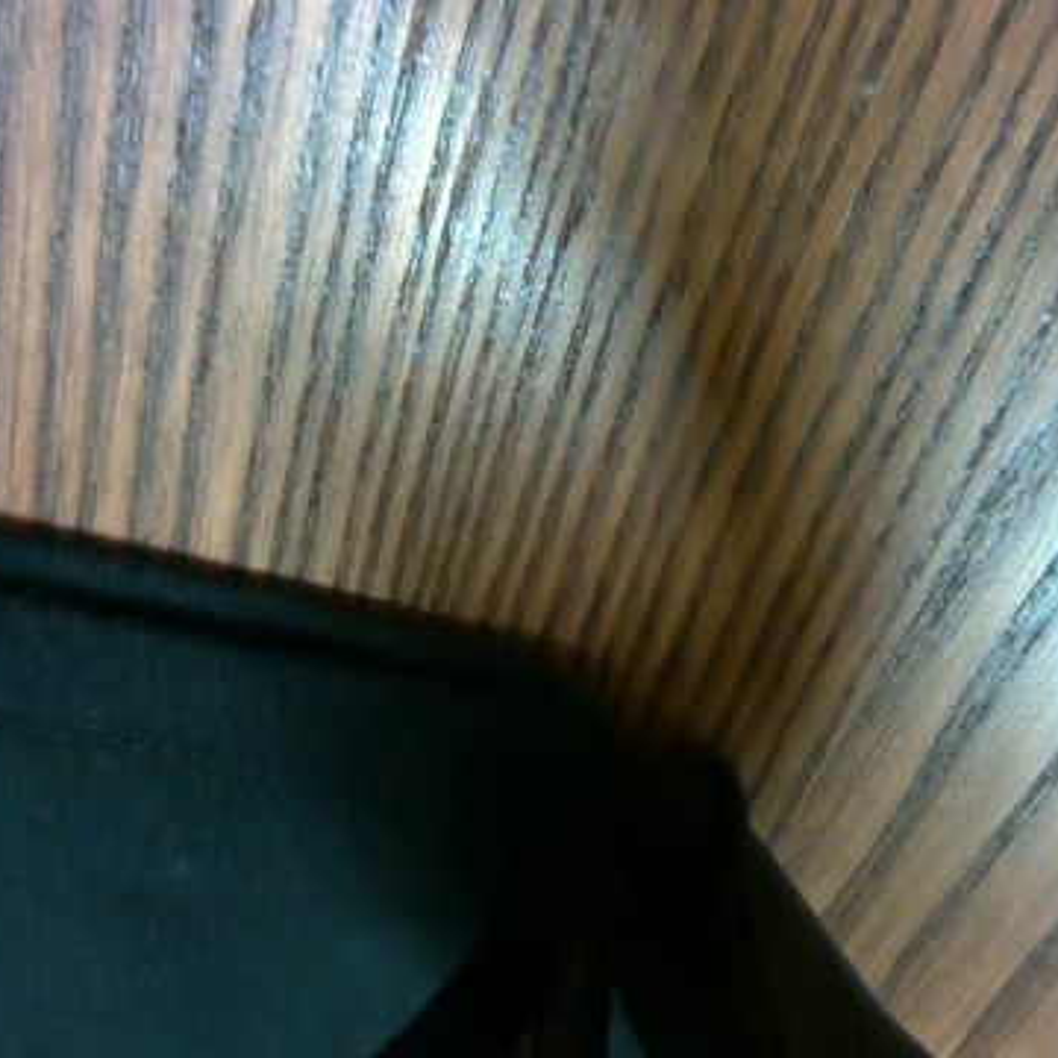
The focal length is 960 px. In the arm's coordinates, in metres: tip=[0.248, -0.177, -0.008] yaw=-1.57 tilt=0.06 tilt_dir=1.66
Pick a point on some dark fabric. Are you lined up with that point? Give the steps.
Dark fabric: pixel (163, 809)
Going straight down, the gripper lands at: (651, 875)
Gap right in the picture: about -0.049 m
Gap up in the picture: about 0.005 m
Picture right, in the arm's axes = (cos(yaw), sin(yaw)) = (cos(-1.57), sin(-1.57)) = (0.001, -1.000)
Picture up, in the arm's axes = (-sin(yaw), cos(yaw)) = (1.000, 0.001)
Move = gap right * picture right + gap up * picture up = -0.049 * (0.001, -1.000) + 0.005 * (1.000, 0.001) = (0.005, 0.049) m
New position = tip + move = (0.248, -0.177) + (0.005, 0.049) = (0.253, -0.128) m
Length of the move = sqrt(0.005^2 + 0.049^2) = 0.049 m
Lined up (within 0.02 m)? 0.049 >= 0.02, so no
